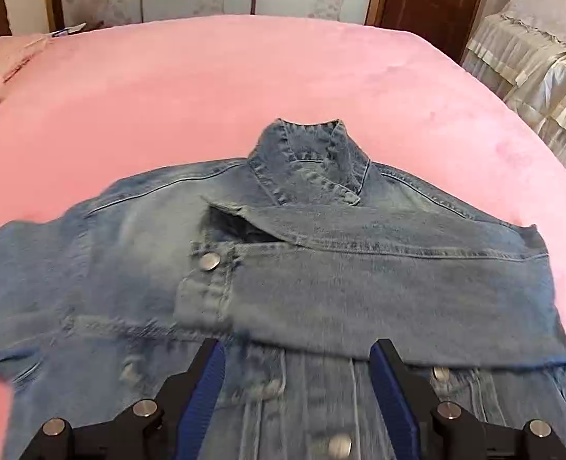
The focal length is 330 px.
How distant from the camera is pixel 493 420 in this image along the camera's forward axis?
0.676 ft

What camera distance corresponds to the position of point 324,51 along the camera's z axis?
2.701 ft

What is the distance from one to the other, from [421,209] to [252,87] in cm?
40.3

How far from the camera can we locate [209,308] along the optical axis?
26.9 centimetres

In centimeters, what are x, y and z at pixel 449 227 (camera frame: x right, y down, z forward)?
(20.3, -0.7, 36.2)

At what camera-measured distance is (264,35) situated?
2.996 feet

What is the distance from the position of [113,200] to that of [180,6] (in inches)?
76.64

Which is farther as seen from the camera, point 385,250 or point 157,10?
point 157,10

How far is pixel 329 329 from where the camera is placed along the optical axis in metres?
0.26

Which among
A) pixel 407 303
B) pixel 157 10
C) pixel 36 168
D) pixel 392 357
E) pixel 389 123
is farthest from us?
pixel 157 10

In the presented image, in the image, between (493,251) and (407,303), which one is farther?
(493,251)

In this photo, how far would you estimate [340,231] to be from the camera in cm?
33.9

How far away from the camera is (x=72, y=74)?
699mm

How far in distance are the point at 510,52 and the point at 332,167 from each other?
1.57 metres

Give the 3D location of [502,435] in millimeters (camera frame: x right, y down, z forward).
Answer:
(59, 53, 58)

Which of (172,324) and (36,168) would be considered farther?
(36,168)

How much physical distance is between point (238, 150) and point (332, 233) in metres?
0.19

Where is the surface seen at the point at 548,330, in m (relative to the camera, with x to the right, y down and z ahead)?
(0.299, 0.103, 0.261)

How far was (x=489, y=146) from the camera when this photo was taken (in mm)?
545

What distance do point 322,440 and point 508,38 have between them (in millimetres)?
1909

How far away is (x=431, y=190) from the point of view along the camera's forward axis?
1.327 feet

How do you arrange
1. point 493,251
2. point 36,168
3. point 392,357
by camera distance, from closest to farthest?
point 392,357 < point 493,251 < point 36,168

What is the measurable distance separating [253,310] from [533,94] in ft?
5.01
